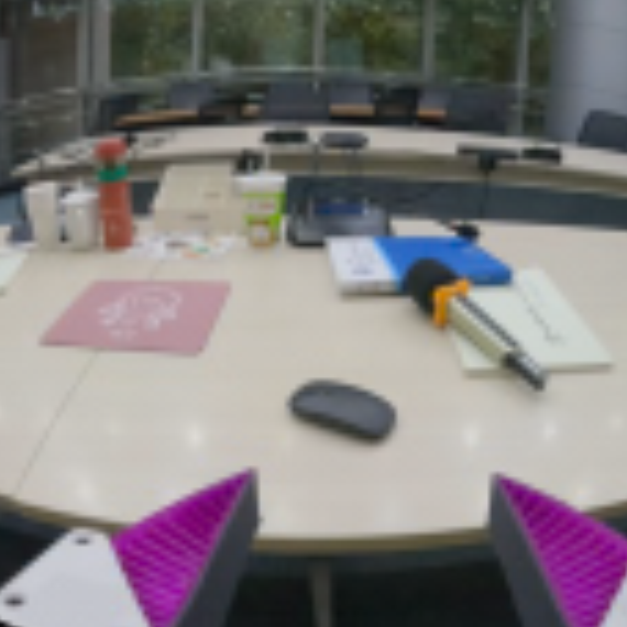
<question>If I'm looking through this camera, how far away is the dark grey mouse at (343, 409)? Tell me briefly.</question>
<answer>Maybe 48.0 cm.</answer>
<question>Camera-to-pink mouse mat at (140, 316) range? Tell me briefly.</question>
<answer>It's roughly 68.5 cm from the lens.</answer>
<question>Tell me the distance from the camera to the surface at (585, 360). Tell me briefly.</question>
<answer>It's 55.3 cm away.</answer>
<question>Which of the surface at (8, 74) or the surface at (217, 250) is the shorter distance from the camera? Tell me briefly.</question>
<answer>The surface at (217, 250), by the look of it.</answer>
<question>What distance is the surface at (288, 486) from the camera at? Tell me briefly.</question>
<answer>The depth is 41.3 cm.</answer>
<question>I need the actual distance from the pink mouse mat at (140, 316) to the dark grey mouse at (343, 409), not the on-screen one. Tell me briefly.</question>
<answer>Approximately 36.5 cm.</answer>
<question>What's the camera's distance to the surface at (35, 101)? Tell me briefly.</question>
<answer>Somewhere near 486.5 cm.</answer>
